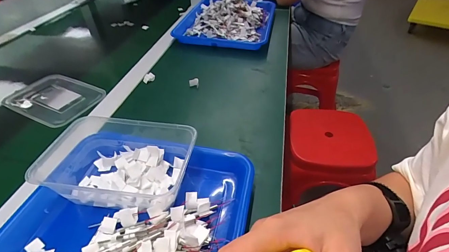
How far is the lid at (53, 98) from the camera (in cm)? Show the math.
Edges: (1, 104), (105, 91)
Actual span ~ 20.1 cm
Span in the image = sqrt((105 - 1)**2 + (104 - 91)**2) = 105 px
Focal length ~ 260 px
Depth = focal length * actual span / span in the image = 260 * 20.1 / 105 = 49.8 cm
